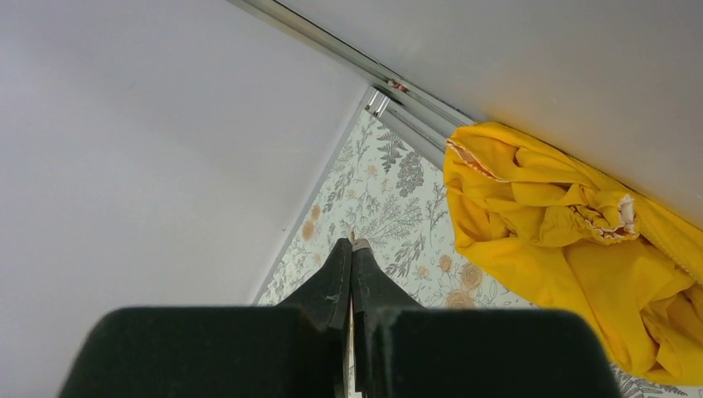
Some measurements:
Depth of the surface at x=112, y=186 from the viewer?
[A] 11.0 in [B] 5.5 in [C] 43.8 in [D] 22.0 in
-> D
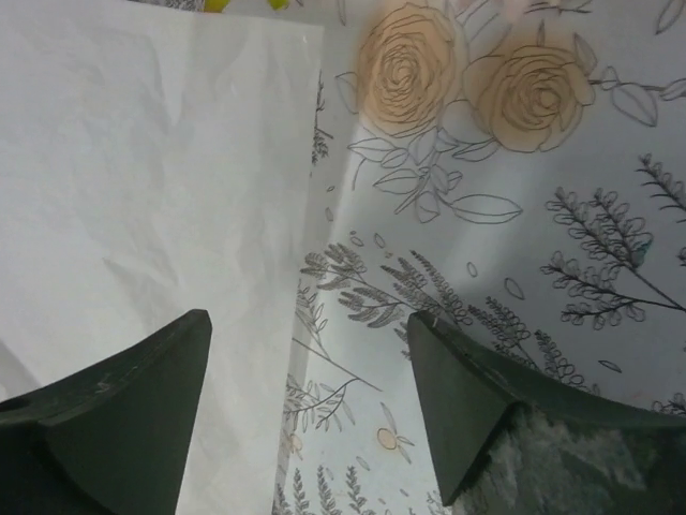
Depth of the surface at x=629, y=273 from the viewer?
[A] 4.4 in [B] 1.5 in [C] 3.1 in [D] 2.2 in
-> A
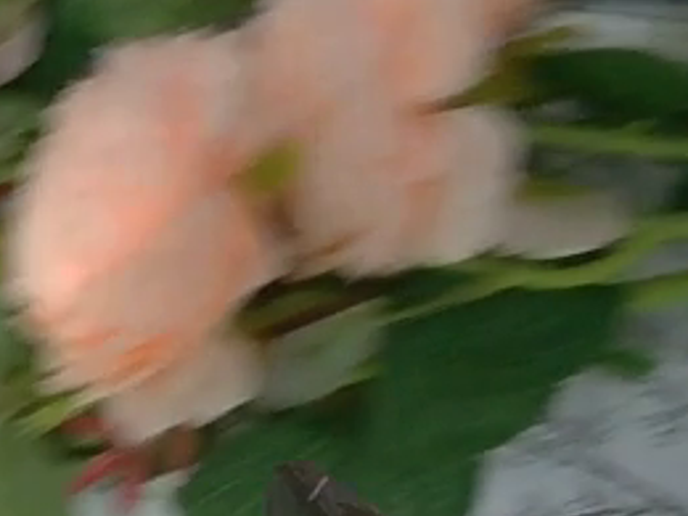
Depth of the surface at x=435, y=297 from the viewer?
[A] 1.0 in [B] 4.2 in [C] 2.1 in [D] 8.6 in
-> D
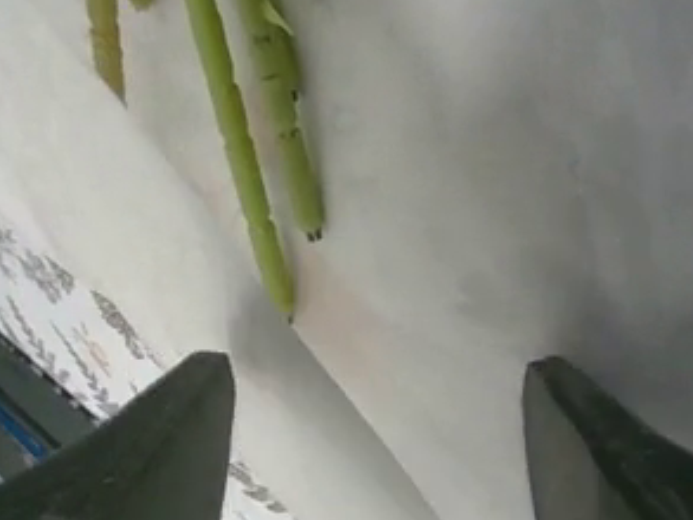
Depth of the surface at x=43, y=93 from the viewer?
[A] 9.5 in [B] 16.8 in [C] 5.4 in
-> A
